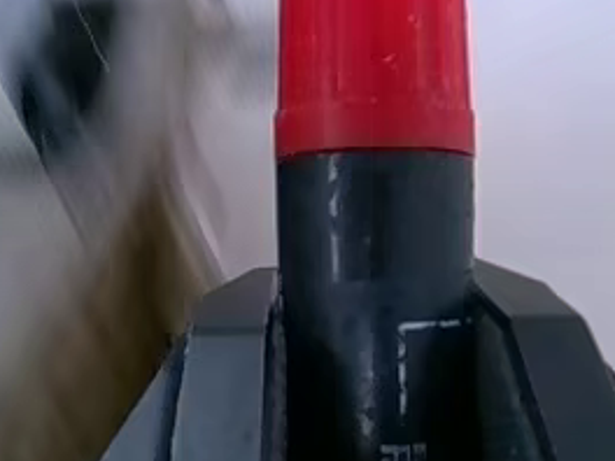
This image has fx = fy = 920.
> Measure how far the black marker seen at (371, 359) and pixel (310, 157) are from each other. Use cm.
around 1.8 centimetres
